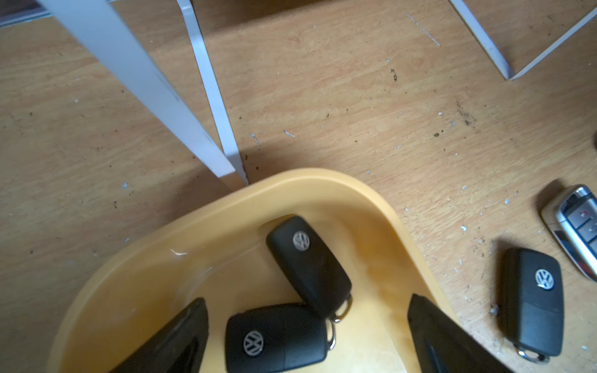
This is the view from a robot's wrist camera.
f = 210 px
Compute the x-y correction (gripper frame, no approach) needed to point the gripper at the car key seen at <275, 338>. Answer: The gripper should go 19 mm left and 45 mm down.
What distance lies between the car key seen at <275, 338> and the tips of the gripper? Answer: My estimate: 50 mm.
